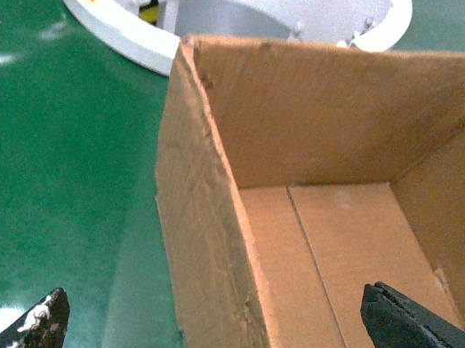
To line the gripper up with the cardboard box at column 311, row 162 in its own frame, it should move 12.0 centimeters right and 7.2 centimeters down.
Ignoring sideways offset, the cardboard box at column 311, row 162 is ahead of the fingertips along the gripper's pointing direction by 27.9 centimeters.
